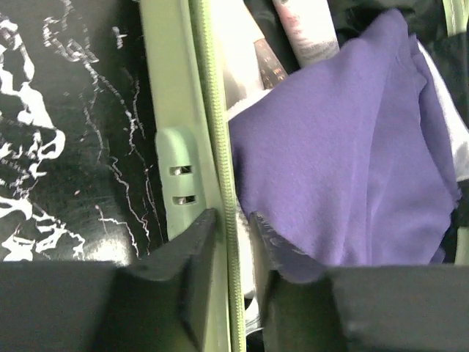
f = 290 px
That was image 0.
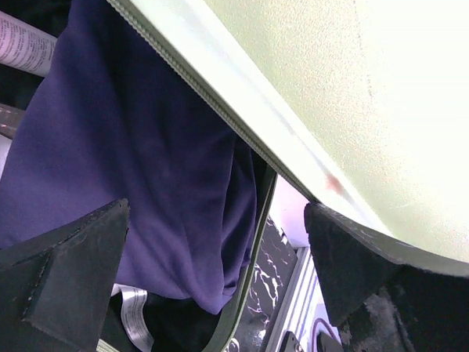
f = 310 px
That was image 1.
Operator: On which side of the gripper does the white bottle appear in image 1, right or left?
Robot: Left.
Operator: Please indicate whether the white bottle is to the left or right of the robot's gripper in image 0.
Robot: Right.
